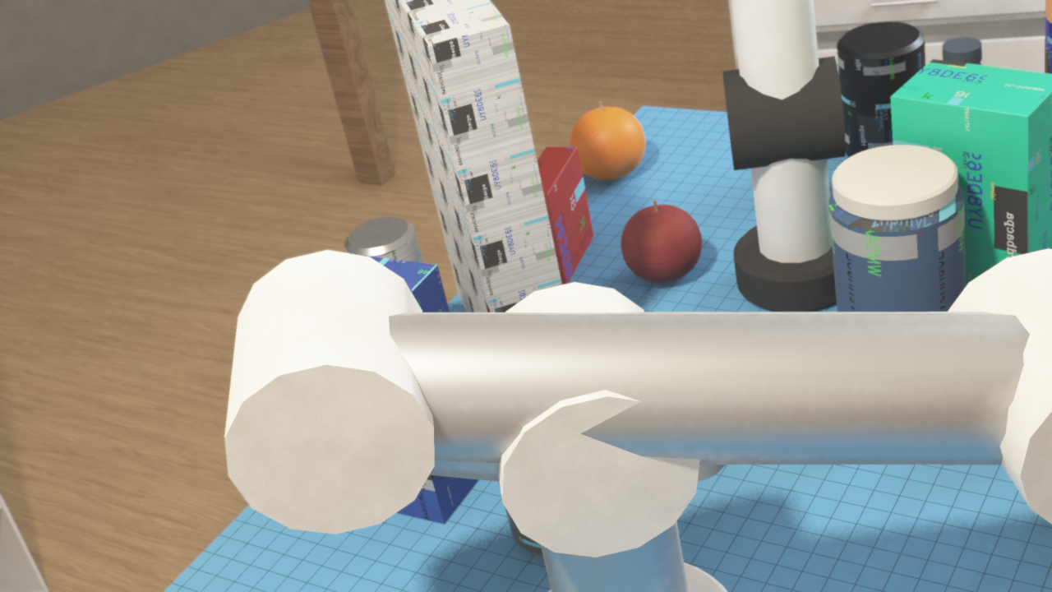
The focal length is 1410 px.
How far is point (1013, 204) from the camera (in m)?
0.960
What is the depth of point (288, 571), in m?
0.945
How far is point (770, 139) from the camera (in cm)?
101.8
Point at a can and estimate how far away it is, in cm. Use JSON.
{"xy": [875, 79], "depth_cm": 120.5}
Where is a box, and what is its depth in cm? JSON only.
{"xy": [477, 148], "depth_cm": 93.0}
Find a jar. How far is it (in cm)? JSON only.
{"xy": [897, 231], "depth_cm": 92.2}
